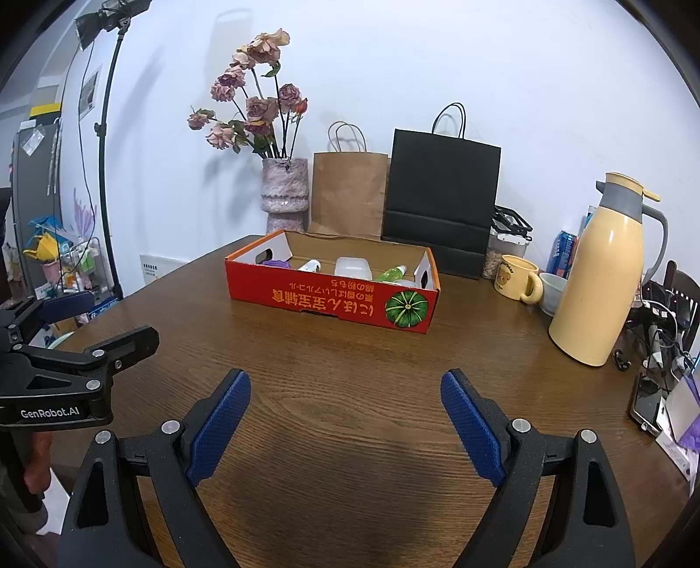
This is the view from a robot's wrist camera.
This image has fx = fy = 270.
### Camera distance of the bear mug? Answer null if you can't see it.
19.3 inches.

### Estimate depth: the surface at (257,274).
15.3 inches.

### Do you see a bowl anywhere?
Yes.

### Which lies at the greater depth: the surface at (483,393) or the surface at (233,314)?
The surface at (233,314).

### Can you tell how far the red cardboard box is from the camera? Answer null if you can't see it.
15.0 inches.

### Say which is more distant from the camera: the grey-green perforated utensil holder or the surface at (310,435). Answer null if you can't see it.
null

